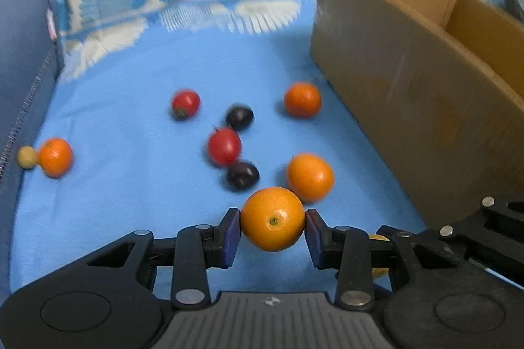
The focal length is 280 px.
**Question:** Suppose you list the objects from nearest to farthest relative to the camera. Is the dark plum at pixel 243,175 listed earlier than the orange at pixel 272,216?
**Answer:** No.

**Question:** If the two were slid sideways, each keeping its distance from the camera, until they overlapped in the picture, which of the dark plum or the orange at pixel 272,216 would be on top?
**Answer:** The orange.

